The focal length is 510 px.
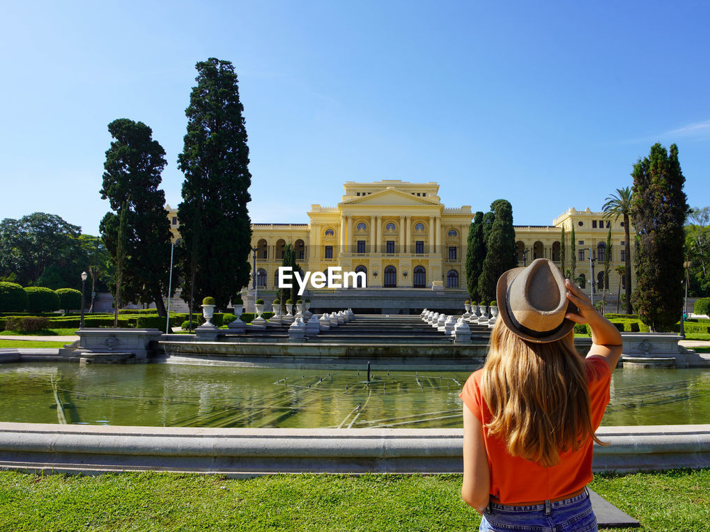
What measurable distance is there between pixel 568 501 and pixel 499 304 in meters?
0.60

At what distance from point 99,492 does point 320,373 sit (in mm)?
6645

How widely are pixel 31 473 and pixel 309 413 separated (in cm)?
300

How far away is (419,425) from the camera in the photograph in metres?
5.55

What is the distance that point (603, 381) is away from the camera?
1505 millimetres

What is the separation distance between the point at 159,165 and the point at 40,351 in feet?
51.7

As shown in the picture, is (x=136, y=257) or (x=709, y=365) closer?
(x=709, y=365)

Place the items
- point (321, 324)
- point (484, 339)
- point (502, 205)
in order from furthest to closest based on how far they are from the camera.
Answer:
point (502, 205), point (321, 324), point (484, 339)

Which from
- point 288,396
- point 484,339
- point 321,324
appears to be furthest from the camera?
point 321,324

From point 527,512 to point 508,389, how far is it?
1.18ft

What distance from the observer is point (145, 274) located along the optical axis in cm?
2525

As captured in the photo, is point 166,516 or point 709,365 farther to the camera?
point 709,365

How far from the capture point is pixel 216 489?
135 inches

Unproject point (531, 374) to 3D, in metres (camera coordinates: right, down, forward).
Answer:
(0.49, 0.30, 1.38)

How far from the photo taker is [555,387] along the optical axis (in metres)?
1.37

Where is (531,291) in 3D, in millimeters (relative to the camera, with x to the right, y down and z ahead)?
(494, 71, 1401)

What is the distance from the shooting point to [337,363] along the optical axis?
1048 cm

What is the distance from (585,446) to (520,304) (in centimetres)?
49

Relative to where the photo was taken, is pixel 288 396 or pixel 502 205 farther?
pixel 502 205

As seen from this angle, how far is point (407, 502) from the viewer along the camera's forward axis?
3.15m

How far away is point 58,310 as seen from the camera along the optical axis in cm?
3666

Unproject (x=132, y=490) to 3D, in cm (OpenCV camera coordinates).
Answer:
(-145, 147, 342)

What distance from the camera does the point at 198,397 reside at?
24.8ft
